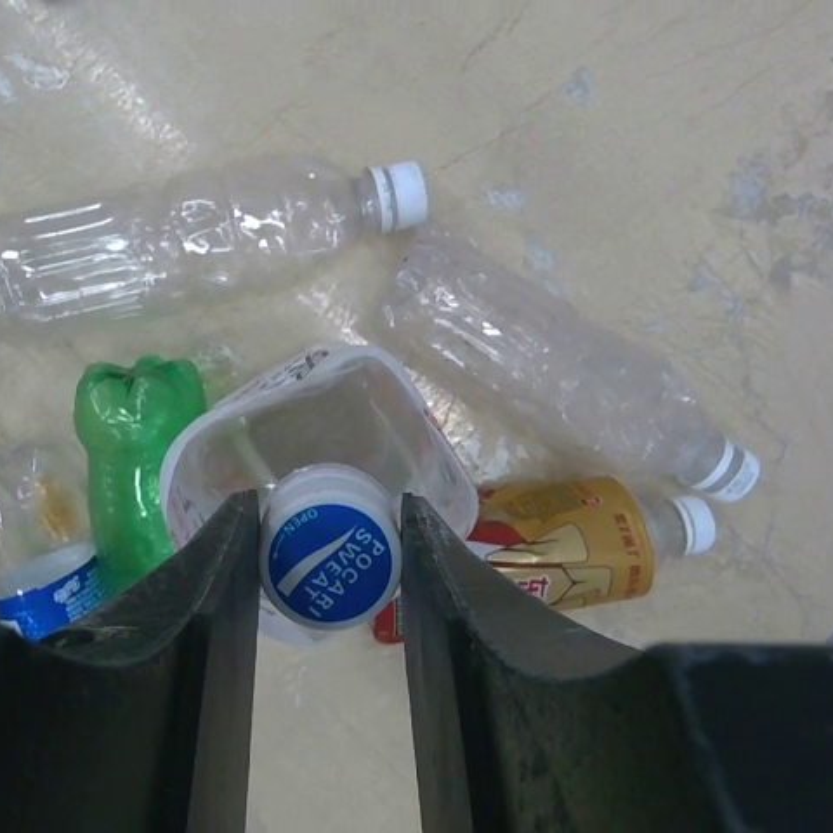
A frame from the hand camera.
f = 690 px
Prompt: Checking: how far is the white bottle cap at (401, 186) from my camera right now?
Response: About 0.315m from the camera.

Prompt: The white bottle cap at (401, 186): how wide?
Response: About 0.023m across.

